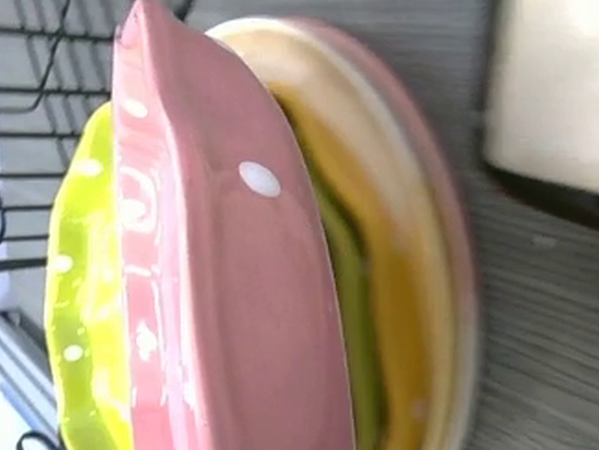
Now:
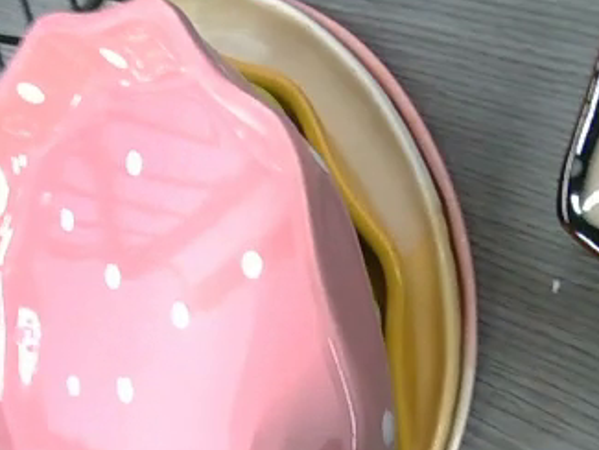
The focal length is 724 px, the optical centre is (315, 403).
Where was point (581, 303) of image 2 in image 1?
[566, 255]
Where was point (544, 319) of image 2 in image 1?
[538, 275]
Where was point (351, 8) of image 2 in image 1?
[363, 19]
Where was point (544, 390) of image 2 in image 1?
[544, 343]
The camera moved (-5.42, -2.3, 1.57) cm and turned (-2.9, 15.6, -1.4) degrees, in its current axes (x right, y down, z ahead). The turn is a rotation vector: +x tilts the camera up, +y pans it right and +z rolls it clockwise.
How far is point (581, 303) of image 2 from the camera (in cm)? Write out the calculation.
Match in image 1: (566, 255)
Lens distortion: small
With the camera's turn undone = (566, 255) rotated by (2.9, -15.6, 1.4) degrees = (365, 229)
Shift in x = 365 - 581 = -216 px
Pixels from centre = 365 - 315 = 50 px
Depth = (focal length × move right - pixels from centre × move ahead) / shift = (724 × (-5.42) - 50 × 1.57) / (-216) = (-3924.08 - 78.5) / (-216) = -4002.58 / (-216) = 18.5 cm
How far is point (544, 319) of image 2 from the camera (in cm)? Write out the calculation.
Match in image 1: (538, 275)
Lens distortion: small
With the camera's turn undone = (538, 275) rotated by (2.9, -15.6, 1.4) degrees = (339, 246)
Shift in x = 339 - 544 = -205 px
Pixels from centre = 339 - 315 = 24 px
Depth = (focal length × move right - pixels from centre × move ahead) / shift = (724 × (-5.42) - 24 × 1.57) / (-205) = (-3924.08 - 37.68) / (-205) = -3961.76 / (-205) = 19.3 cm
